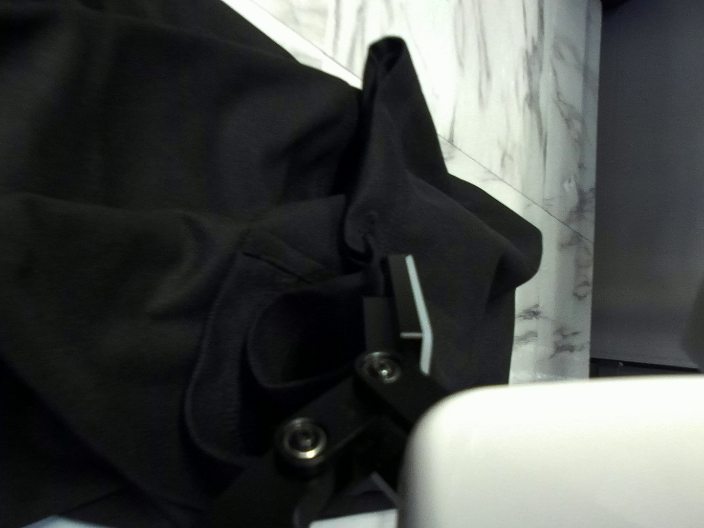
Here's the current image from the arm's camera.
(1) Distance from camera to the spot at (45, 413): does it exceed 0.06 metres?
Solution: yes
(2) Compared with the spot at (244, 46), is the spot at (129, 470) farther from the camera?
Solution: no
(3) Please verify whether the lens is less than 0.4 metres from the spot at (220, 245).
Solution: yes
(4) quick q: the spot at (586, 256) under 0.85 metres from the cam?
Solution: yes
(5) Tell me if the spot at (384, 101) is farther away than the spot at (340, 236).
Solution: yes
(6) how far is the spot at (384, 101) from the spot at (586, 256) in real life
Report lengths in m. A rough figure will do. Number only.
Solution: 0.43
